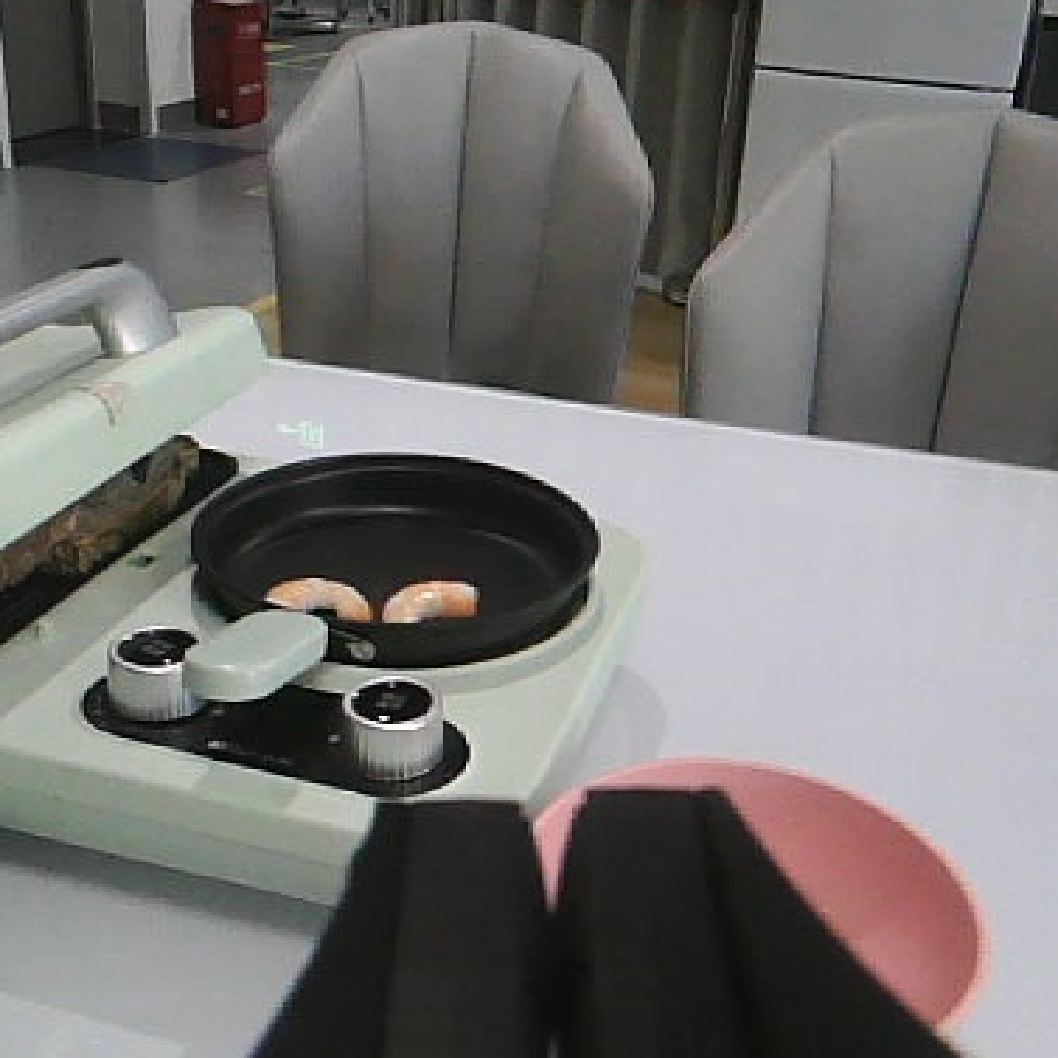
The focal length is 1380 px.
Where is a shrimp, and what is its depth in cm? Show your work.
Location: (425, 601)
Edges: (388, 601), (475, 601)
Apparent size = 475 - 388 = 87 px
Real size ≈ 3.4 cm
Depth = focal length · real size / apparent size = 1380 · 3.4 / 87 = 53.9 cm
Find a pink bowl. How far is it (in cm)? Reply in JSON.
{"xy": [868, 874], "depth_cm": 44.9}
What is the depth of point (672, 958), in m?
0.092
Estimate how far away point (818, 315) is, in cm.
132.0
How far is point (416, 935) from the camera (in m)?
0.091
